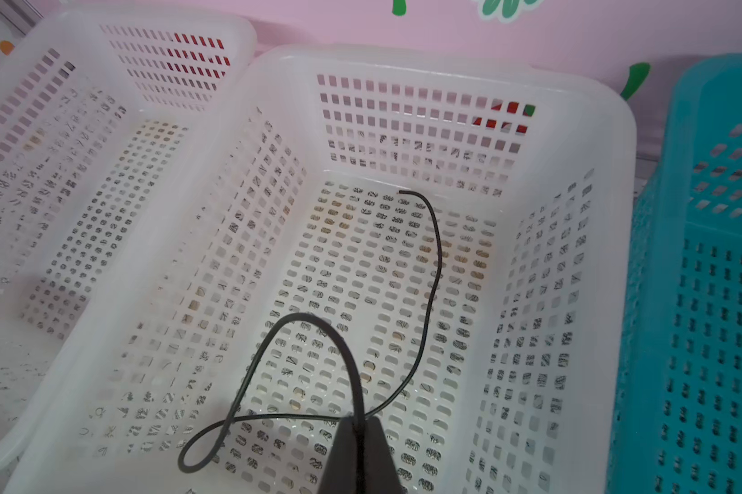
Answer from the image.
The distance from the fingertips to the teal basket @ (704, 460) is 25.2 centimeters.
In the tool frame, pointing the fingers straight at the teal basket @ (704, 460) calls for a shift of 22.1 centimeters right and 10.5 centimeters down.
